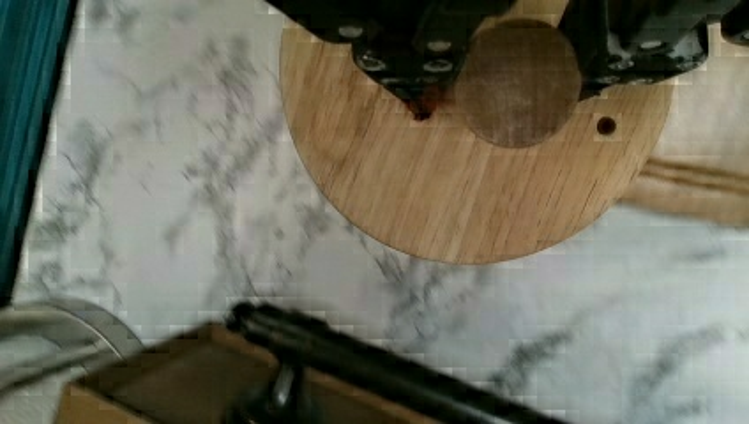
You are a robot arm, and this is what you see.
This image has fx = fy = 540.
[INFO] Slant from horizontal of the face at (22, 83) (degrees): 0
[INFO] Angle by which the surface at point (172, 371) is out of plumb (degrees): 3
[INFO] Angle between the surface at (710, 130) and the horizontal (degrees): 0
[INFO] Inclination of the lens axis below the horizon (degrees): 72
